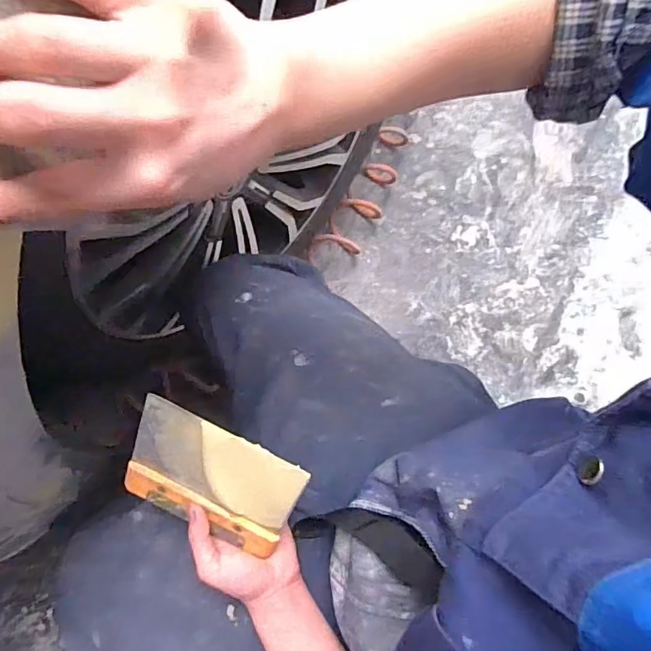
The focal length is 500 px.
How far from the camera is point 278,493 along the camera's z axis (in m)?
0.407

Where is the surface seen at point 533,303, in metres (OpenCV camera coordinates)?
(0.383, -0.037, 0.987)

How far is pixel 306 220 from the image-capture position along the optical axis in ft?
2.785

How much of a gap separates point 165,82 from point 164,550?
47.5cm

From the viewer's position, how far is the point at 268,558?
447 millimetres

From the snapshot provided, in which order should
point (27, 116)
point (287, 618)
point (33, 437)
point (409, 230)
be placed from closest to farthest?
point (27, 116), point (33, 437), point (287, 618), point (409, 230)

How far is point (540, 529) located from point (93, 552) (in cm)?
54.0

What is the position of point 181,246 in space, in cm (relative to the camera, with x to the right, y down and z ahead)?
(-18.1, -9.7, 62.2)

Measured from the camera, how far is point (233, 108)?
0.221 meters

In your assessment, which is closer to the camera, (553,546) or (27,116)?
(27,116)

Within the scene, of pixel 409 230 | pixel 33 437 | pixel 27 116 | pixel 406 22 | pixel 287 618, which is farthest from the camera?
pixel 409 230

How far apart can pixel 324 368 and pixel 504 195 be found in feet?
2.288

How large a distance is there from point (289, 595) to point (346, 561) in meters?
0.068

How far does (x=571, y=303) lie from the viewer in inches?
39.40

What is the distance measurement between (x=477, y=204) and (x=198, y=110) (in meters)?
0.931

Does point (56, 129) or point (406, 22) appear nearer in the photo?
point (56, 129)

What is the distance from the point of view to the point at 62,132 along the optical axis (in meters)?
0.178

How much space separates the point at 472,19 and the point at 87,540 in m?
0.638

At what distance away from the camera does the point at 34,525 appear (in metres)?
0.491

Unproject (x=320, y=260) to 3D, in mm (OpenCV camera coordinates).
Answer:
(-13, -118, 951)

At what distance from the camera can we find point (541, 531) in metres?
0.231

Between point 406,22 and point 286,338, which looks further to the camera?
point 286,338

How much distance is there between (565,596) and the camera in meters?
0.204
